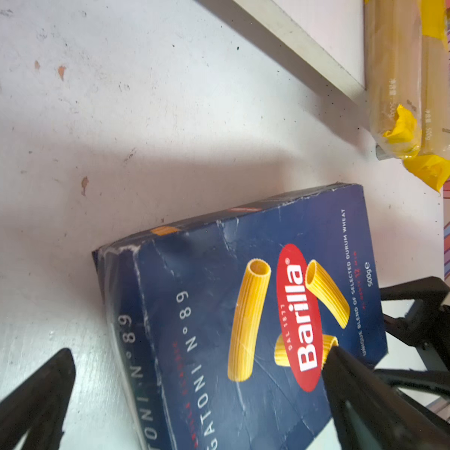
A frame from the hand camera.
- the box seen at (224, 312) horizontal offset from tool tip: Right 14 mm.
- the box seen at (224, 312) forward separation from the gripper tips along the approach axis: 31 mm.
